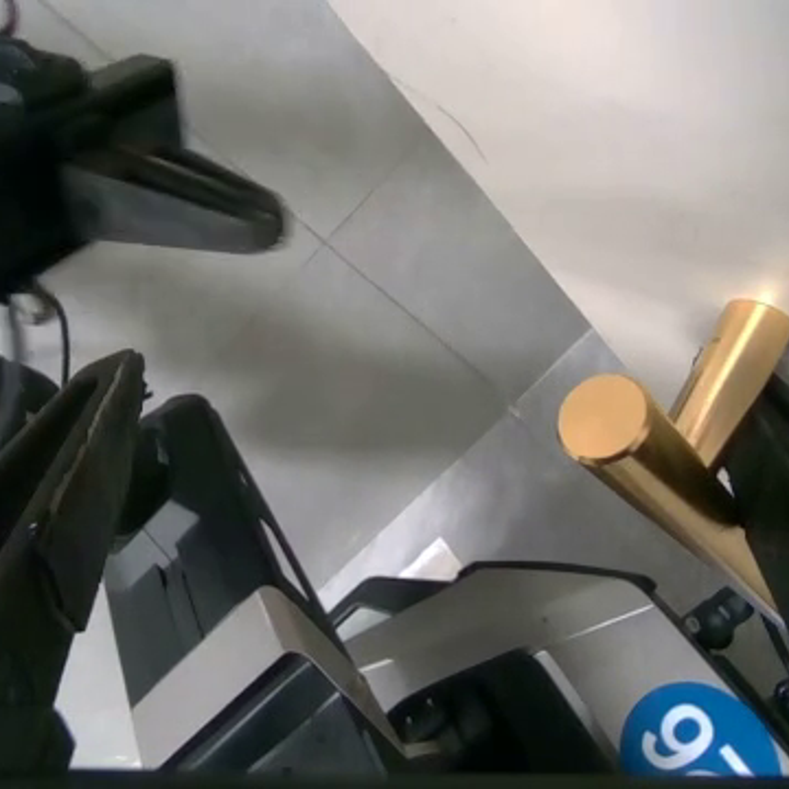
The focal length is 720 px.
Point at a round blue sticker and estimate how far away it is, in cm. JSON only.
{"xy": [693, 733], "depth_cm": 47.9}
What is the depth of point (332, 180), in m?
0.621
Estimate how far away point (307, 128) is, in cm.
58.2
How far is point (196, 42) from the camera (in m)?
0.518
